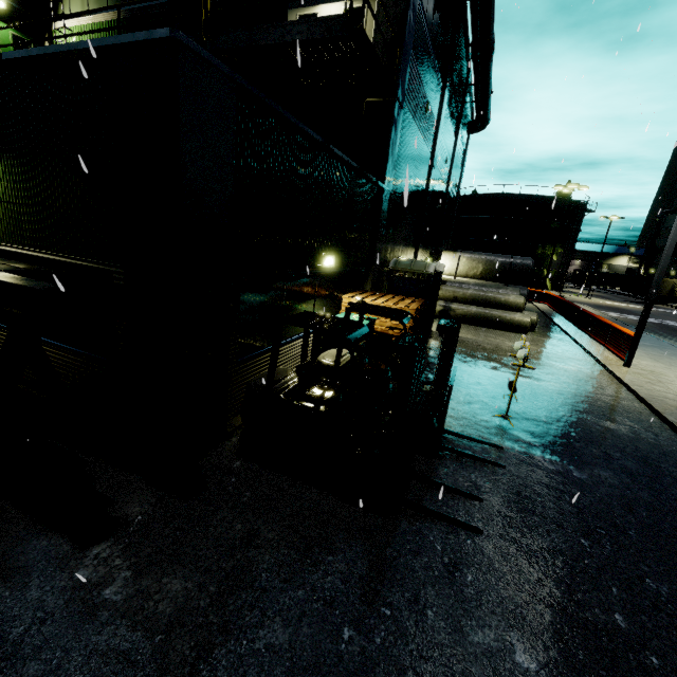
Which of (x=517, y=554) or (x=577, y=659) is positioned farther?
(x=517, y=554)

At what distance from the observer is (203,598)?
313 cm

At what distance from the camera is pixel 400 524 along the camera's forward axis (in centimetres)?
423

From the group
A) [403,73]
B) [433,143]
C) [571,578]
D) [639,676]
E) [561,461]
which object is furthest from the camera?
[433,143]

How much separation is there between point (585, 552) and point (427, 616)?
92.9 inches

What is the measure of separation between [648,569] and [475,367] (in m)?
6.95

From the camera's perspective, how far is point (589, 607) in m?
3.46

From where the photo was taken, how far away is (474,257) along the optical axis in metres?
22.2

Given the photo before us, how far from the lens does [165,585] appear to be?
3.20 metres

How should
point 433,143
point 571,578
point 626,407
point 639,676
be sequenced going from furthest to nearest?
point 433,143, point 626,407, point 571,578, point 639,676

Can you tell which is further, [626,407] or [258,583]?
[626,407]

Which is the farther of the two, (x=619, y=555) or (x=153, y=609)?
(x=619, y=555)

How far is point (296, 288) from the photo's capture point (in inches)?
295

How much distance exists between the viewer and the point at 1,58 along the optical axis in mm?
4371

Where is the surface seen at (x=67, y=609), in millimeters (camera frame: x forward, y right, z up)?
(2912, -2334, -2334)

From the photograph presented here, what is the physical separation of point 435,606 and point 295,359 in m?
5.42

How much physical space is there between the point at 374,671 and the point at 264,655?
0.90 meters

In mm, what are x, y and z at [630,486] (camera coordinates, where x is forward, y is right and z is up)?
(5551, 4796, -2420)

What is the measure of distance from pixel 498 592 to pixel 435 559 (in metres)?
0.66

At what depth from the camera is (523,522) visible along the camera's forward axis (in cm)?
450

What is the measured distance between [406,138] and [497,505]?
12507 mm

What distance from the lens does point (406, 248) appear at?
53.9 feet

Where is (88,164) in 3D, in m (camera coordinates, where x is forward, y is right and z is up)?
(4.54, -3.35, 2.33)
